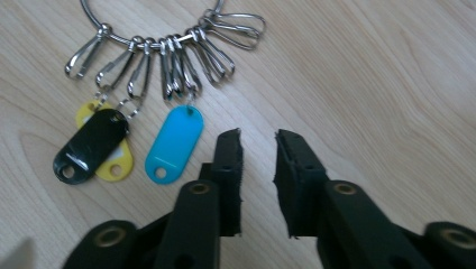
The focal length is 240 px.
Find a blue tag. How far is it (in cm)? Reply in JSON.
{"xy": [174, 141], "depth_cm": 14.0}
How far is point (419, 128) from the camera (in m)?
0.162
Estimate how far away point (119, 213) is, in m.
0.134
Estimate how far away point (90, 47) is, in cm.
14.3
